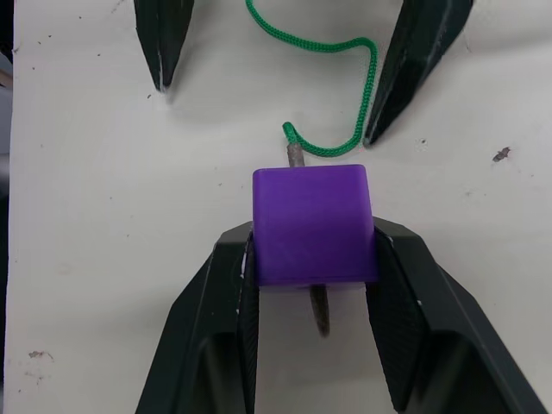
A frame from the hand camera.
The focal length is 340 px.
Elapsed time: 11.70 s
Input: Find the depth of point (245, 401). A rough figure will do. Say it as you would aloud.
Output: seven centimetres
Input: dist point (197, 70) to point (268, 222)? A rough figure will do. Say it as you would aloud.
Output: eight centimetres
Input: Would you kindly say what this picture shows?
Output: It shows a purple block held between two dark gripper fingers, with a green cord near it, above a pale surface.
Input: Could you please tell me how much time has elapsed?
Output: 11.70 seconds
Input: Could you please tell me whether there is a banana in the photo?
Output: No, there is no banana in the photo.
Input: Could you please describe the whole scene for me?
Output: Two dark gripper fingers hold a purple block above a pale surface marked with small specks. A green cord with a greyish-brown tip runs behind the block, and a similar thin tip sticks out on the block's near side. Two more dark, pointed shapes reach in from the top of the picture.
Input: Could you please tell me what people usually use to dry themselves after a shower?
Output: People usually use a towel to dry themselves after a shower.
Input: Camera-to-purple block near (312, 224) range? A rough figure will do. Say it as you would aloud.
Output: eight centimetres
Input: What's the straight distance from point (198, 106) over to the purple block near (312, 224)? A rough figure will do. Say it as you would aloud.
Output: seven centimetres
